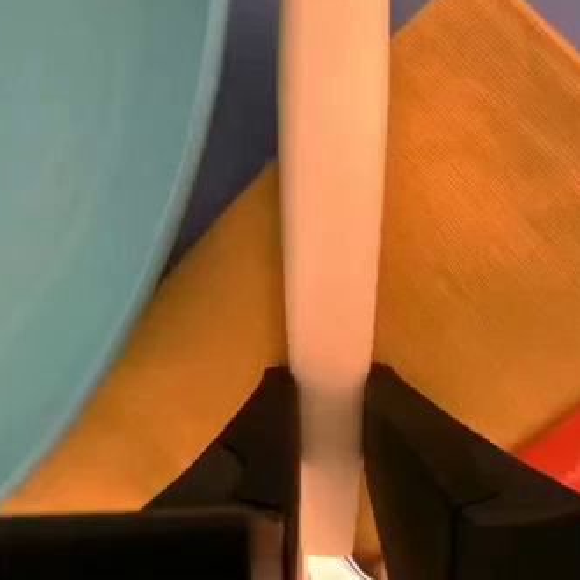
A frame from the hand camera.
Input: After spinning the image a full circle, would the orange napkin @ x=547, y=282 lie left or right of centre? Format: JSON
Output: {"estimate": "right"}
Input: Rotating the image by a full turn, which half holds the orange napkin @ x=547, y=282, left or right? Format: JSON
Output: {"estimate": "right"}
